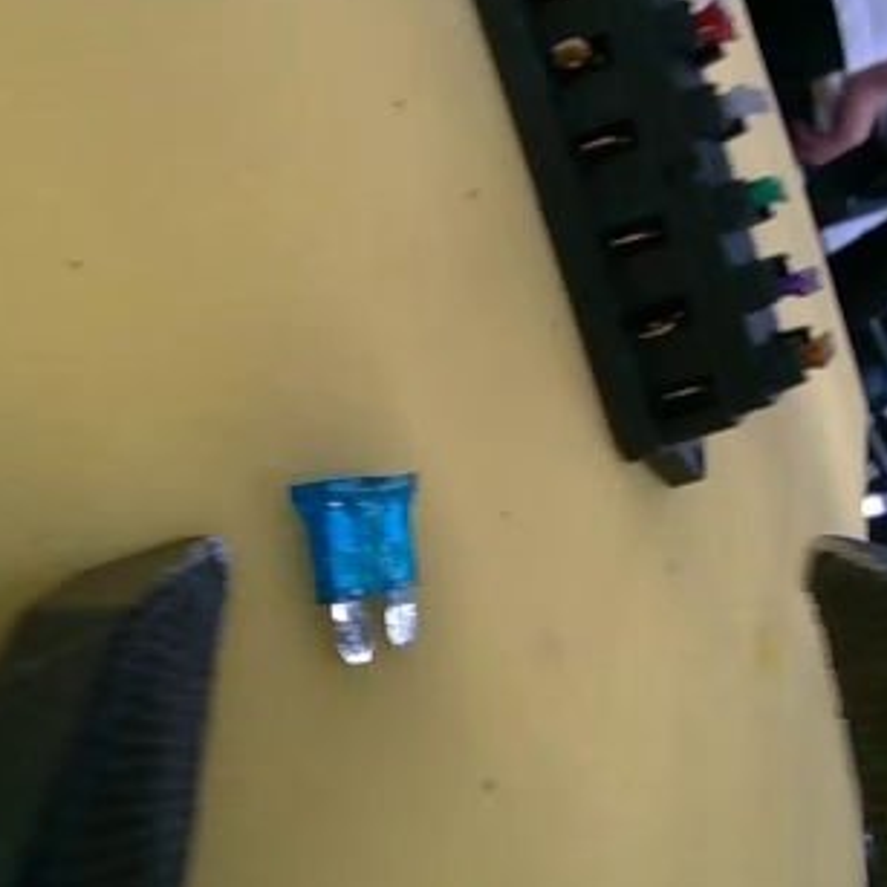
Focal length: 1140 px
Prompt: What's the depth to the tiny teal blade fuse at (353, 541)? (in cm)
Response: 11.7 cm

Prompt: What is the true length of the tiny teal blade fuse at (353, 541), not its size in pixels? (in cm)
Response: 2.0 cm

